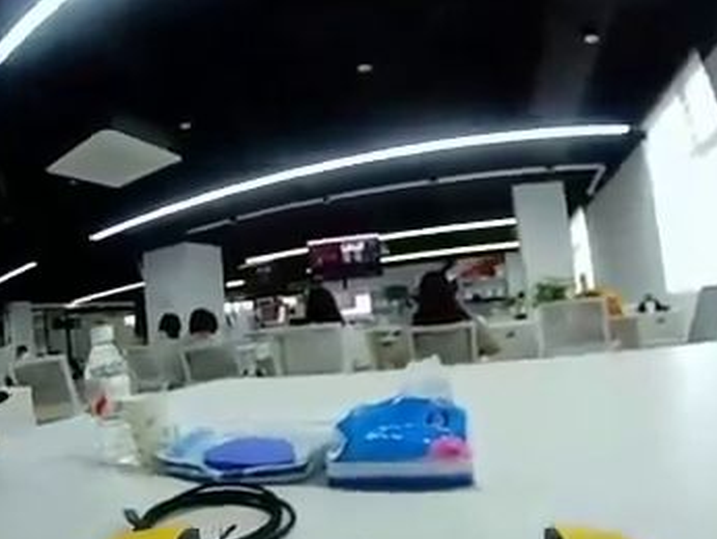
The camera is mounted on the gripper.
1. Give the range difference of pixel (471, 121) relative to pixel (552, 34). Round it.
The difference in camera distance, pixel (471, 121) minus pixel (552, 34), is 1.4 m.
2. Give the range difference of pixel (208, 179) relative to pixel (175, 19). Round it.
The difference in camera distance, pixel (208, 179) minus pixel (175, 19), is 2.5 m.
3. Report the depth value at pixel (313, 156). Round it.
The photo places pixel (313, 156) at a depth of 4.6 m.
4. Estimate how far pixel (313, 156) lies from pixel (175, 19) in the physical scene. Round it.
The real-world distance between pixel (175, 19) and pixel (313, 156) is approximately 2.5 m.
5. I want to know how far pixel (494, 104) is from pixel (552, 34). Round it.
Pixel (552, 34) lies at a distance from pixel (494, 104) of about 1.1 m.
